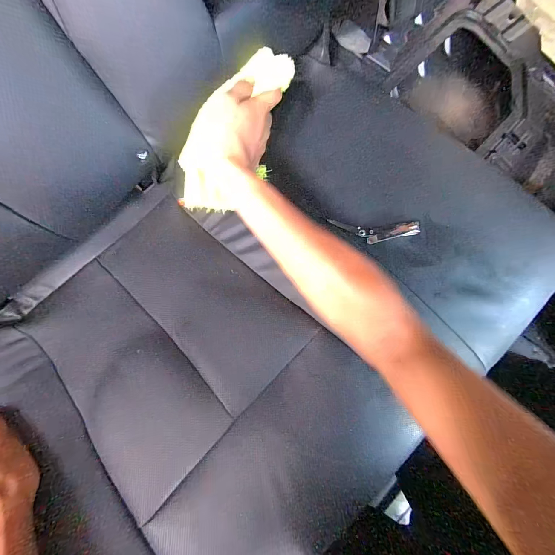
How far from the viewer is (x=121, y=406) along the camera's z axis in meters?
0.347

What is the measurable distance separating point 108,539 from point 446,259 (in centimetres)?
49.6

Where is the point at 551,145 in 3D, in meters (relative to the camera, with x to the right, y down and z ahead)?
(0.708, -0.339, 0.717)

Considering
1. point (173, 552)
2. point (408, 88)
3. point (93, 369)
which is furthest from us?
point (408, 88)

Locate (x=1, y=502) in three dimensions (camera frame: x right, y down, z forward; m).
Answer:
(-0.268, 0.219, 0.270)

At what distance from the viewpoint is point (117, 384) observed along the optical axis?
35.4cm

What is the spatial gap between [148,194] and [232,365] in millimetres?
271

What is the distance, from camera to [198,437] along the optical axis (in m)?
0.332

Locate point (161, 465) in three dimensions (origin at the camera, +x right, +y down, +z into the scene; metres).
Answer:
(-0.136, 0.220, 0.324)

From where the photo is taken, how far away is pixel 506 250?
34.8cm

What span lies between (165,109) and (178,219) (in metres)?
0.138

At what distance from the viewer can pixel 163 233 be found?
1.313ft

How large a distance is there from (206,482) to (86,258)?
328 mm

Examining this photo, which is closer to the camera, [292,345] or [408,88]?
[292,345]

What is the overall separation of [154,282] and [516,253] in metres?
0.470

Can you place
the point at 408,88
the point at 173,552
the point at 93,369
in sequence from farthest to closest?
the point at 408,88, the point at 93,369, the point at 173,552

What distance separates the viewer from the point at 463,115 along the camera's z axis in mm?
629

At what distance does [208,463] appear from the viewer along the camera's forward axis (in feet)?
1.057

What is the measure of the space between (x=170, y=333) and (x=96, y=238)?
0.560 ft

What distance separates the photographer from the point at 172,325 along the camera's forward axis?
36.6 centimetres

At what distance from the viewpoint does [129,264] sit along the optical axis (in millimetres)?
390

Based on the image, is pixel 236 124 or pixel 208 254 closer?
pixel 236 124
